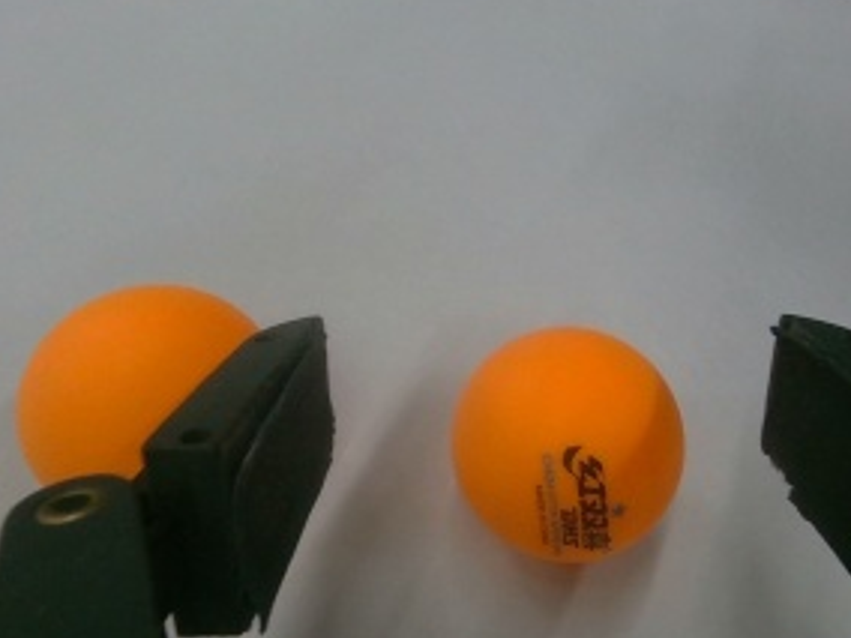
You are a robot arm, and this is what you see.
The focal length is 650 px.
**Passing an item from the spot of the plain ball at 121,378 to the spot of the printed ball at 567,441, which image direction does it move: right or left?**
right

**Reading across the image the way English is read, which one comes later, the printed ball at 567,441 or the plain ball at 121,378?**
the printed ball

